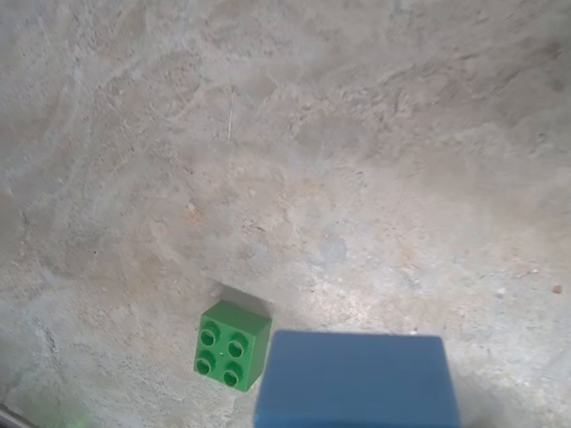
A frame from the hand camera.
Please report the distance between the lens and the spot at x=363, y=229.

21.7 centimetres

I'd like the distance from the camera to the spot at x=43, y=334.

32.7 centimetres

Distance from camera to the spot at x=424, y=218: does it exceed 30 centimetres? Answer yes or no.

no

Which is at a greater distance from the camera, the spot at x=461, y=254 or the spot at x=195, y=310?

the spot at x=195, y=310

What's the distance from my viewpoint to the spot at x=448, y=414?

6.9 centimetres

Report the depth value at the spot at x=43, y=52.

28.0 centimetres

How far off is the spot at x=363, y=229 from the spot at x=448, y=414?

15.1 centimetres

